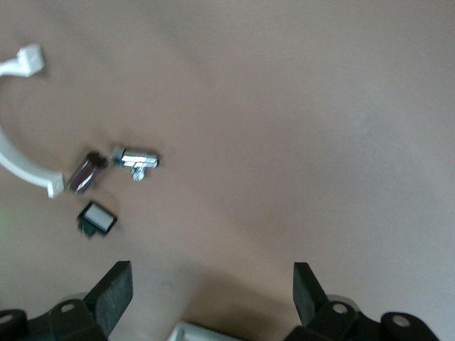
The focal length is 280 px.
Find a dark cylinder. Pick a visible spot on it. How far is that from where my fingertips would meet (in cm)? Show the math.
Where the fingertips would meet: at (212, 277), depth: about 16.4 cm
Dark cylinder: at (95, 163), depth: about 36.1 cm
Ahead = object depth - fingertip depth = 36.1 - 16.4 = 19.7 cm
Right of the fingertips: about -16.6 cm
Down from the fingertips: about -7.6 cm
Distance = sqrt(ahead^2 + right^2 + down^2) = sqrt(19.7^2 + (-16.6)^2 + (-7.6)^2) = 26.9 cm
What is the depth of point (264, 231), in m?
0.42
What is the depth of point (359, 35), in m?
0.27
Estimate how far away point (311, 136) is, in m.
0.33
